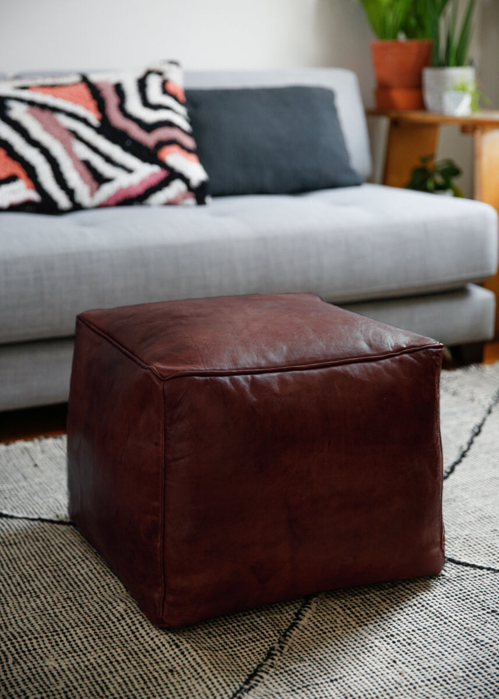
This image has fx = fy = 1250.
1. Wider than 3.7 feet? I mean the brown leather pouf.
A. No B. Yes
A
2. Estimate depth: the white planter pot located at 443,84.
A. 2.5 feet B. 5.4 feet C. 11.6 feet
C
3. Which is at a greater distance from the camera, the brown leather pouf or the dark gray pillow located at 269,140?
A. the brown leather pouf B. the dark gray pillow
B
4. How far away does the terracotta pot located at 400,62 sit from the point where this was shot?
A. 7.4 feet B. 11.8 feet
B
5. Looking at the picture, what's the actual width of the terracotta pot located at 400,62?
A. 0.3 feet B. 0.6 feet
B
